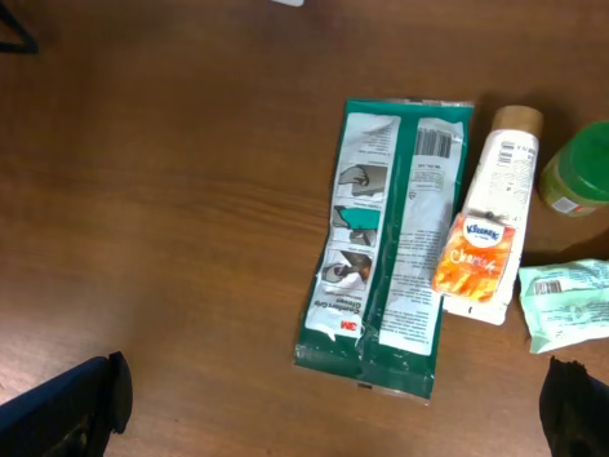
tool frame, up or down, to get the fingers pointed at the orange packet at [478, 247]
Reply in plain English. For pointing at the orange packet at [478, 247], the required vertical shift in the gripper frame is down.
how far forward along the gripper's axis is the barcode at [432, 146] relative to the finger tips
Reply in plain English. Along where the gripper points, the separation between its tips and the barcode at [432, 146] is 14.4 in.
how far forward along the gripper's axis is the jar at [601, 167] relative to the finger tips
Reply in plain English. Along where the gripper points, the separation between its tips and the jar at [601, 167] is 10.7 in.
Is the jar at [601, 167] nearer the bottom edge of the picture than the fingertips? No.
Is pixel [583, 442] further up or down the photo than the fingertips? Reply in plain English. In the photo, pixel [583, 442] appears further down.
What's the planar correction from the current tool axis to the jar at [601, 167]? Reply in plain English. The sideways and vertical offset from the gripper's axis to the jar at [601, 167] is 9.2 in to the right and 1.0 in down.
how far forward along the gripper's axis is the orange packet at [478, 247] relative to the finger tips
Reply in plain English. Along where the gripper points, the separation between its tips and the orange packet at [478, 247] is 10.7 in.
